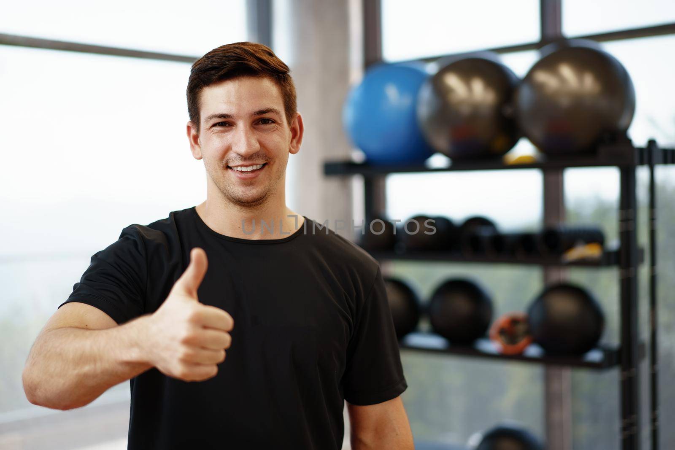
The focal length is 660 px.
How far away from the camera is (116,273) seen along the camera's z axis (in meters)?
1.35

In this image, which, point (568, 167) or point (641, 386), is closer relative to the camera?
point (568, 167)

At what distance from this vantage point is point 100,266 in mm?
1355

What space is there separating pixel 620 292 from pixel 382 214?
156 centimetres

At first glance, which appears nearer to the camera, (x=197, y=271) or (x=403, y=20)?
(x=197, y=271)

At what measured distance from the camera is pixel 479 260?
291cm

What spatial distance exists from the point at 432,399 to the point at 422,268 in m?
0.75

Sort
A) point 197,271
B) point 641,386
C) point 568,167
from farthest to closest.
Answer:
point 641,386 > point 568,167 > point 197,271

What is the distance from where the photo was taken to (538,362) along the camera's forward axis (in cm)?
276

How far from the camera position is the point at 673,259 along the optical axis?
3078 millimetres

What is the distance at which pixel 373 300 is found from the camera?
1.55m

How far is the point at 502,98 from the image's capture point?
8.87ft

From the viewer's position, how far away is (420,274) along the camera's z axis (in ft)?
12.4

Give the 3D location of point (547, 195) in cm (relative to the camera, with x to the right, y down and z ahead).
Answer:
(106, -15, 333)

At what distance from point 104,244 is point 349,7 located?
1.90 meters

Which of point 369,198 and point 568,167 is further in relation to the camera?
point 369,198

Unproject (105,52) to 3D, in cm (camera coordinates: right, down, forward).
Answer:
(-111, -83, 318)

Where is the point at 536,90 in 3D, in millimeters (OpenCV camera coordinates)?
(752, -506, 2506)

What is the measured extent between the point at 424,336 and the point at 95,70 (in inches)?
80.2

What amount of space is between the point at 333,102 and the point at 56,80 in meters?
1.45

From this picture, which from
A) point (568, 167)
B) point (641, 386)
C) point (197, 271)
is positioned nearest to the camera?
point (197, 271)

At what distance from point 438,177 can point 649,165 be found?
1.32 meters

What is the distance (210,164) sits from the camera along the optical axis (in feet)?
4.82
